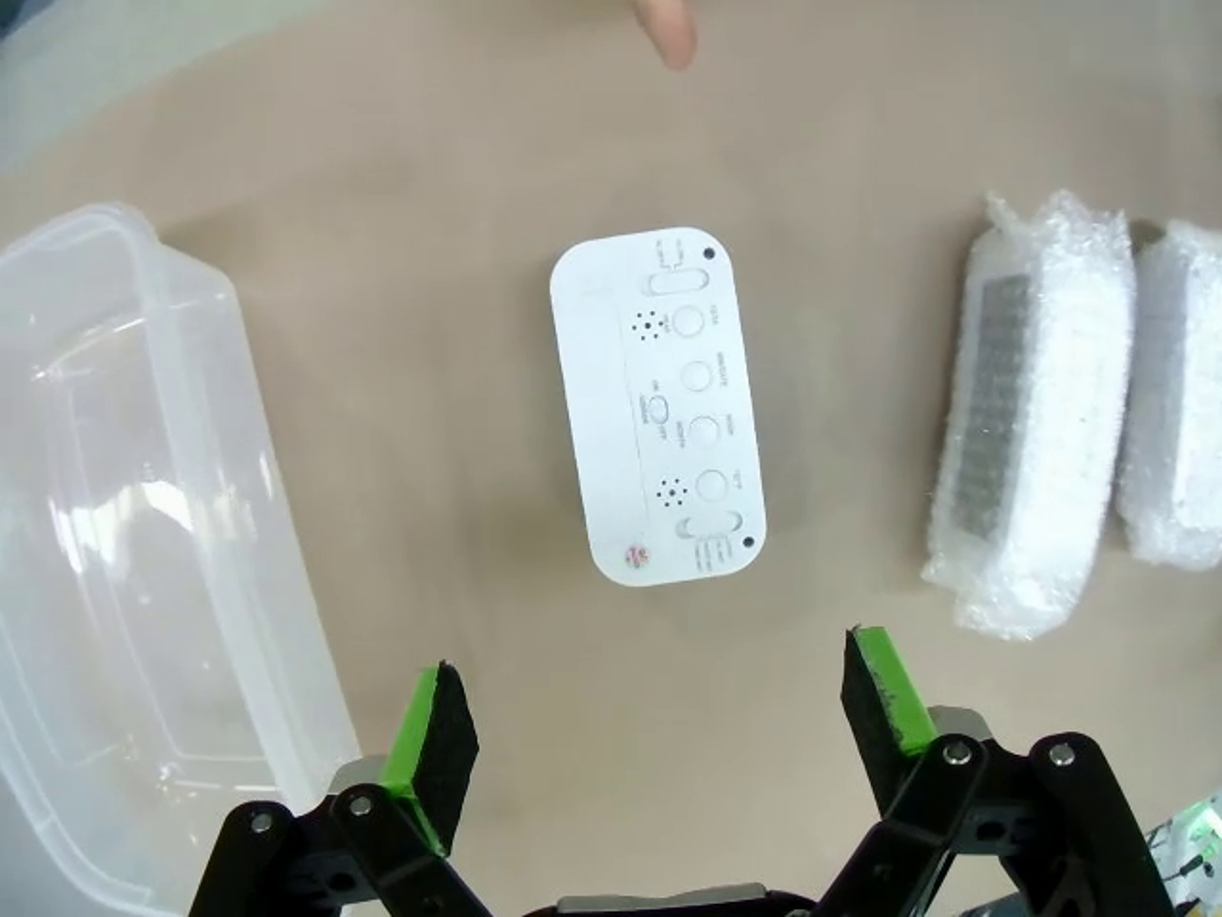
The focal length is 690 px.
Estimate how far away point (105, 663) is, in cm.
33.0
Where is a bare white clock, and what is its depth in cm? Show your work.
Pixel: (657, 436)
Endpoints: (634, 233), (684, 581)
Size in the image = √((684 − 634)² + (581 − 233)²) = 352 px
Real size ≈ 13.5 cm
Depth = focal length × real size ÷ size in the image = 690 × 13.5 ÷ 352 = 26.5 cm
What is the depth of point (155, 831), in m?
0.31
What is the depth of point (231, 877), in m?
0.07
